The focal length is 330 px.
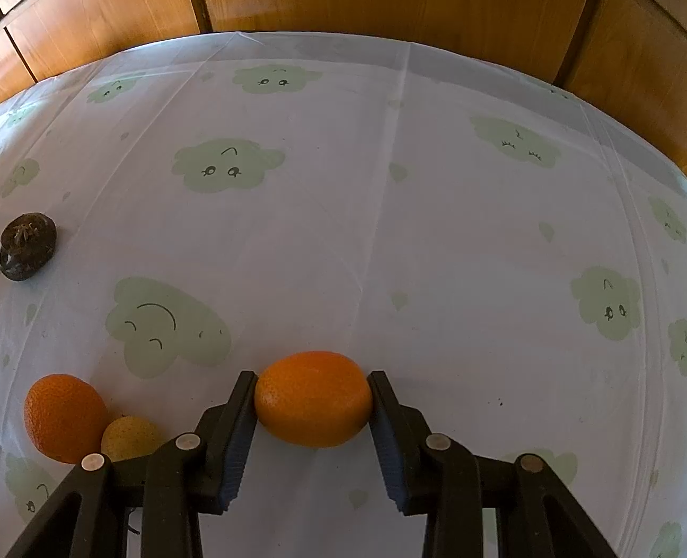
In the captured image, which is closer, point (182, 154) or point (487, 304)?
point (487, 304)

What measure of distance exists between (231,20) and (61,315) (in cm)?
32.5

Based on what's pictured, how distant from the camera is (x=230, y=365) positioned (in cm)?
12.2

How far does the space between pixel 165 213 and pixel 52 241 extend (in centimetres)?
7.9

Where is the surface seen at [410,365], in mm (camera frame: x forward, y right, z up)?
(126, 27, -34)

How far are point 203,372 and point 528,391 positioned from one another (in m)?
0.141

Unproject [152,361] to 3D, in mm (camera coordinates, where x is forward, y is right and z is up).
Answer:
(120, -82, -35)

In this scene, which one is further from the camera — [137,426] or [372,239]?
[372,239]

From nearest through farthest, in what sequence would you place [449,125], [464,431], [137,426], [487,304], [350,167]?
[137,426]
[464,431]
[487,304]
[350,167]
[449,125]

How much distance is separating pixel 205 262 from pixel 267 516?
11.4 centimetres

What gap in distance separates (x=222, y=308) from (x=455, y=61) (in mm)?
273

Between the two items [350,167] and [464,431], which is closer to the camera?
[464,431]

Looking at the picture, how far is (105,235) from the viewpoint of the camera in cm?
14.5

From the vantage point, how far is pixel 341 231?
0.150 m

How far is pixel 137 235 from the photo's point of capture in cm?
14.6

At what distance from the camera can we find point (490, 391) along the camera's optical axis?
0.122 metres

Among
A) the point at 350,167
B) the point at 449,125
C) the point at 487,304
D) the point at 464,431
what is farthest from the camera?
the point at 449,125

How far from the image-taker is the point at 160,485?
0.052 m

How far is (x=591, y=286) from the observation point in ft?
0.478

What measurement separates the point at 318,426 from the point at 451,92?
9.18 inches

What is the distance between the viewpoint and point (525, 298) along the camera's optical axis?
5.54 inches

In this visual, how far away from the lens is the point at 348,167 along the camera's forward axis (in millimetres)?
167

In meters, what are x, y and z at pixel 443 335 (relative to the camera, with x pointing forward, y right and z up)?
(0.132, 0.042, -0.023)
